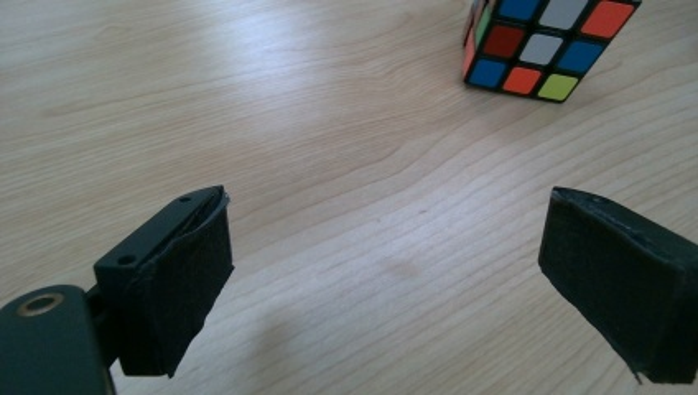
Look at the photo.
The cube is approximately 1.4 centimeters in width.
